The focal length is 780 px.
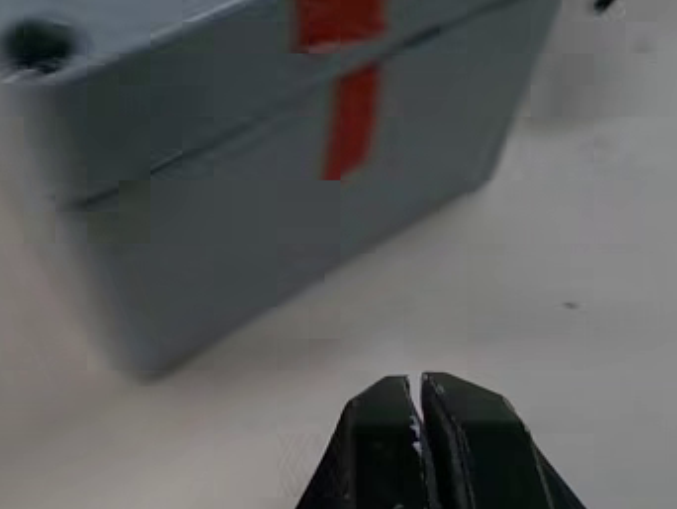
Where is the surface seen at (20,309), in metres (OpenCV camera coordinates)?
(-0.049, 0.009, 0.121)

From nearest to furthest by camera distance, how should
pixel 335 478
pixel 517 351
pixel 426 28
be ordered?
pixel 335 478, pixel 426 28, pixel 517 351

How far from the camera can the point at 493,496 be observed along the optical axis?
0.218ft

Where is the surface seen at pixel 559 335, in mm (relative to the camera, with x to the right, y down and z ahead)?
(35, 13, 123)

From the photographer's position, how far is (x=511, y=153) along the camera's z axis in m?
0.144

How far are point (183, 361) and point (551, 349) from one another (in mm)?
57

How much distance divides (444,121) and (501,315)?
32mm

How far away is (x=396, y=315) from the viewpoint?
12.4 cm

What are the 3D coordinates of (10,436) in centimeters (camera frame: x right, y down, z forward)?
(-4.7, 2.6, 11.0)

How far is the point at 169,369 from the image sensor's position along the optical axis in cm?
11.7

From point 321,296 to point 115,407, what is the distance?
0.036m

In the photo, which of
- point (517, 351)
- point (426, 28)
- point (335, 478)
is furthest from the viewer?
point (517, 351)

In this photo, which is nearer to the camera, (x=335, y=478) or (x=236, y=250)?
(x=335, y=478)

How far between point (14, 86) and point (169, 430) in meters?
0.057

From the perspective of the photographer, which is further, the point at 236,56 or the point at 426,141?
the point at 426,141

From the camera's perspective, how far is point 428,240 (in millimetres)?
132

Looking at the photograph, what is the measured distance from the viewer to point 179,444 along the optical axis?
4.35 inches

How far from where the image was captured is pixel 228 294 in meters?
0.112

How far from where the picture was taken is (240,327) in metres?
0.121

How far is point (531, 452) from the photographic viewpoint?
0.072 m

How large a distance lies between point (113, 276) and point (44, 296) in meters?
0.034

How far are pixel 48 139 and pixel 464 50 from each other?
0.184ft

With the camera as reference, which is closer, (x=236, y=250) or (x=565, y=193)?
(x=236, y=250)
